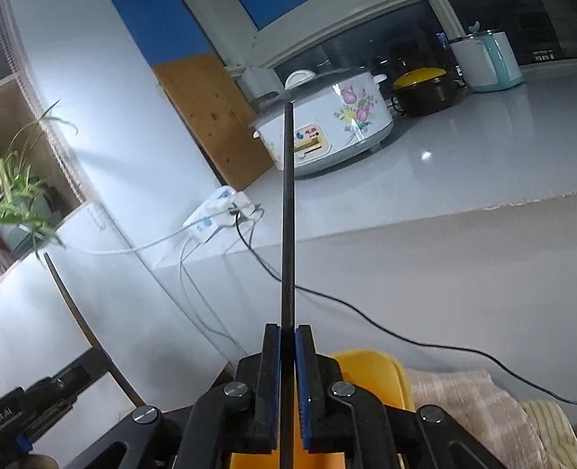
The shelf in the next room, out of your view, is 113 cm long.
If I'm looking through this camera, how far away is the white counter near (492, 153)? (in cm) No need to be exact.
The photo places the white counter near (492, 153) at a depth of 28 cm.
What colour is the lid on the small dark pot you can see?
The lid is yellow.
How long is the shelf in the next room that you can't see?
113 cm
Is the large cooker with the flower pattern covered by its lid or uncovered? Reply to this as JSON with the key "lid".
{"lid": "covered"}
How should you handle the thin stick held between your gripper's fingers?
Grip it firmly but gently and move it slowly so it doesn't slip, snap or knock into anything.
